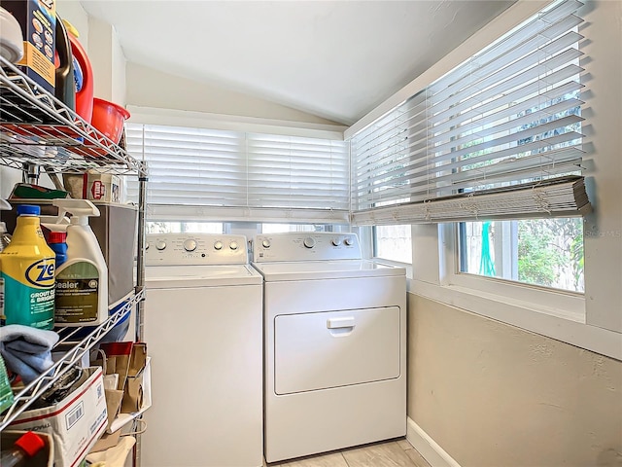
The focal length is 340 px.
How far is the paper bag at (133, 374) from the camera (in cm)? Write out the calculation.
Edge pixels: (142, 342), (130, 413)
Real span ~ 23.8 cm
Apparent span = sqrt((142 - 130)**2 + (413 - 342)**2) = 72 px
Depth = focal length * real span / apparent span = 340 * 23.8 / 72 = 112.4 cm
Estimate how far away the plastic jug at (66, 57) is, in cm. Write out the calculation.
Edge pixels: (61, 19), (61, 102)
Real span ~ 16.7 cm
Apparent span = 102 - 19 = 83 px
Depth = focal length * real span / apparent span = 340 * 16.7 / 83 = 68.4 cm
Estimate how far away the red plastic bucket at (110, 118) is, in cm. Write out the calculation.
Edge pixels: (93, 102), (130, 117)
Real span ~ 11.3 cm
Apparent span = sqrt((130 - 93)**2 + (117 - 102)**2) = 40 px
Depth = focal length * real span / apparent span = 340 * 11.3 / 40 = 96.1 cm
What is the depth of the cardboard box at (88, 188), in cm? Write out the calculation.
Edge pixels: (63, 184), (121, 189)
Real span ~ 18.3 cm
Apparent span = sqrt((121 - 63)**2 + (189 - 184)**2) = 58 px
Depth = focal length * real span / apparent span = 340 * 18.3 / 58 = 107.3 cm
